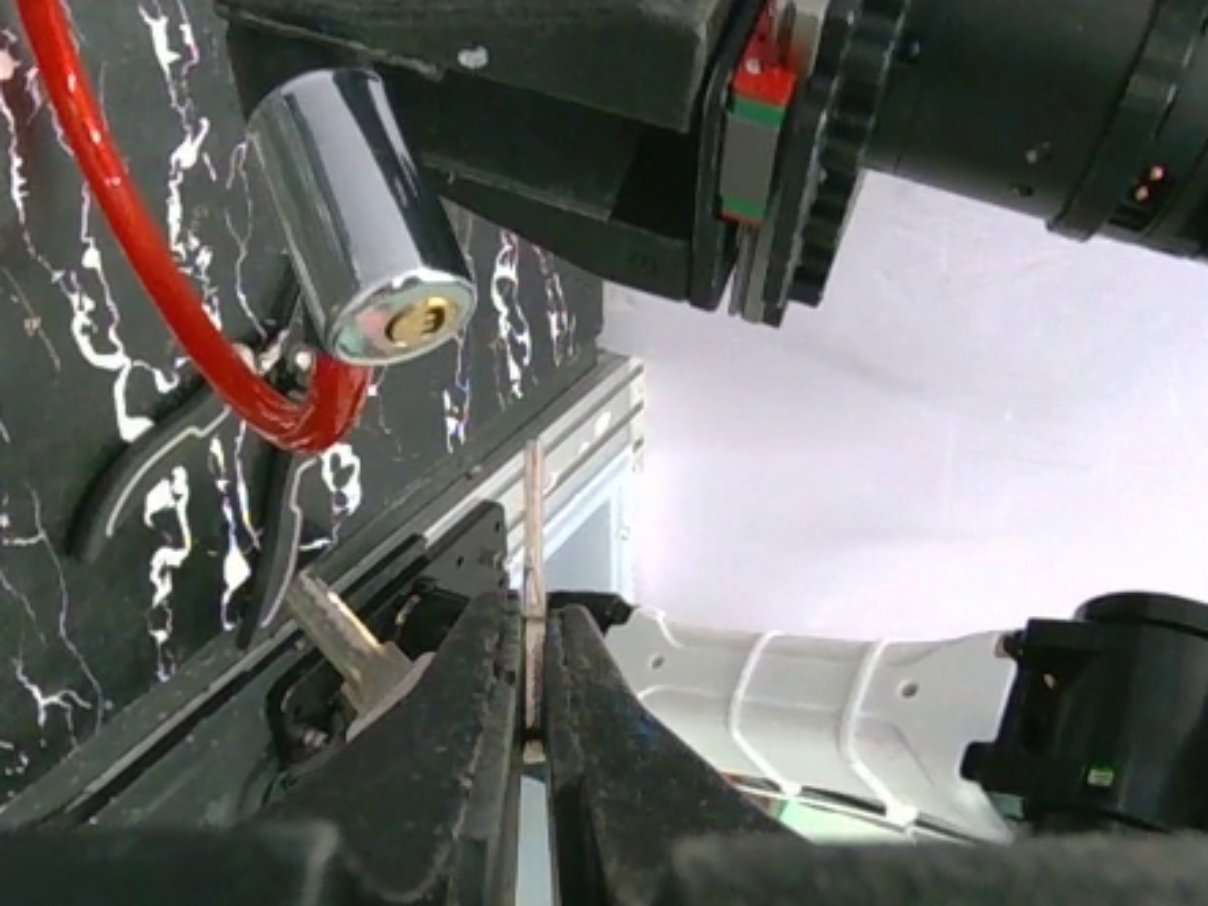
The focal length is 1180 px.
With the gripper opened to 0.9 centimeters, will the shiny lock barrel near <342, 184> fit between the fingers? no
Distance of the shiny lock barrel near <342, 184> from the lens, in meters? 0.173 meters
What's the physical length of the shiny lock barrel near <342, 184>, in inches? 1.8 inches
